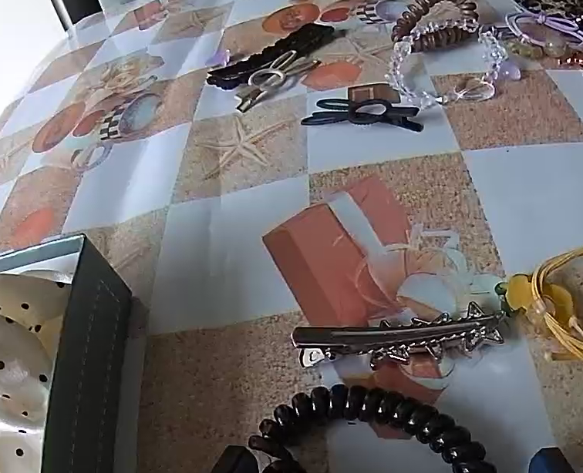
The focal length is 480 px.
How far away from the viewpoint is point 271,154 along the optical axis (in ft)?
0.703

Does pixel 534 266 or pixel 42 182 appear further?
pixel 42 182

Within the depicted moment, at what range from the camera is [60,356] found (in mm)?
123

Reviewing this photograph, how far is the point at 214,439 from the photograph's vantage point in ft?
0.437

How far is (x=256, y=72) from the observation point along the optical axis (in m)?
0.254

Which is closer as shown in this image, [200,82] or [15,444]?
[15,444]

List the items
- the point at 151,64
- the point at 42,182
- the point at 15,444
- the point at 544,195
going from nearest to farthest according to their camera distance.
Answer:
the point at 15,444 < the point at 544,195 < the point at 42,182 < the point at 151,64

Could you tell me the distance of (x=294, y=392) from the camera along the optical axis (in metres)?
0.137

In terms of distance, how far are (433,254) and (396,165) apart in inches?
1.93

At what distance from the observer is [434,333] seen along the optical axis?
132 mm

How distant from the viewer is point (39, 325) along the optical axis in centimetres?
12.6

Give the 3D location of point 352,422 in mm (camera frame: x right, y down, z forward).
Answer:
(16, 52, 125)

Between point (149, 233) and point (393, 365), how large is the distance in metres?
0.121

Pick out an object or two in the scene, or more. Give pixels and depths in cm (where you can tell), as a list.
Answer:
- dark open box (92,343): 14.2 cm
- spiked silver clip (394,337): 13.4 cm
- black spiral hair tie (373,467)
- table (233,203): 19.8 cm

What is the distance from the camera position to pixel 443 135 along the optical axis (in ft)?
0.647

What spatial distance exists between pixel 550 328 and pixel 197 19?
0.364 m

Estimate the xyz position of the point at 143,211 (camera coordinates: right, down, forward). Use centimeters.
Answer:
(-6.8, -1.3, 21.2)

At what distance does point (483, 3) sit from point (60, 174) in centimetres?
29.2
